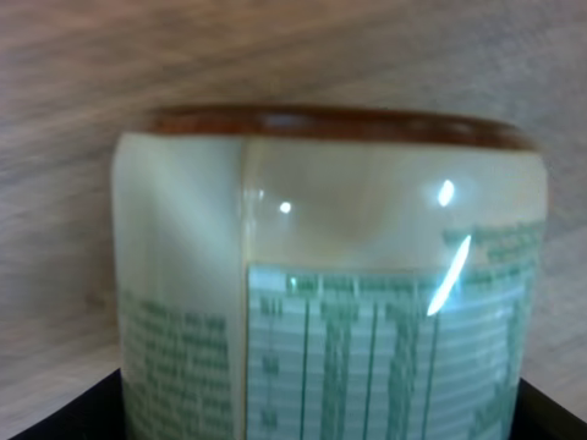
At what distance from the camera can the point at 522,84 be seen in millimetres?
113

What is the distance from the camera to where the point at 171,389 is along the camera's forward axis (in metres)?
0.062

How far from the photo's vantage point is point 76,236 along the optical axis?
9.8 centimetres

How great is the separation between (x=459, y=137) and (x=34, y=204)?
11.2 centimetres

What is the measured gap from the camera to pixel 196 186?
2.42 inches

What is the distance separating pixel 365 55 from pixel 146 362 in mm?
87

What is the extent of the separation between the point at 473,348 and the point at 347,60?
2.97 inches

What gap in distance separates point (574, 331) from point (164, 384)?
0.142 meters

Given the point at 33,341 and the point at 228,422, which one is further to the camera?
the point at 33,341

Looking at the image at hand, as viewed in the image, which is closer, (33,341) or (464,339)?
(464,339)

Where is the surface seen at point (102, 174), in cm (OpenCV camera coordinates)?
(-4.5, -1.1, 9.6)

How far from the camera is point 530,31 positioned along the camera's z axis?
0.361 ft

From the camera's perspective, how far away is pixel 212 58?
9.6 centimetres

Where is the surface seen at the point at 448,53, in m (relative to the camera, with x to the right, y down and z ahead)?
(0.043, -0.046, 0.107)

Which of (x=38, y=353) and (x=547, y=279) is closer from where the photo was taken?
(x=38, y=353)

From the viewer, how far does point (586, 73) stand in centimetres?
11.6

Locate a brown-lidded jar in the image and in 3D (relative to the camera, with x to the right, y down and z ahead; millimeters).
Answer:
(332, 281), at (6, 9, 56)

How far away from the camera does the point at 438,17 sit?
0.104 m
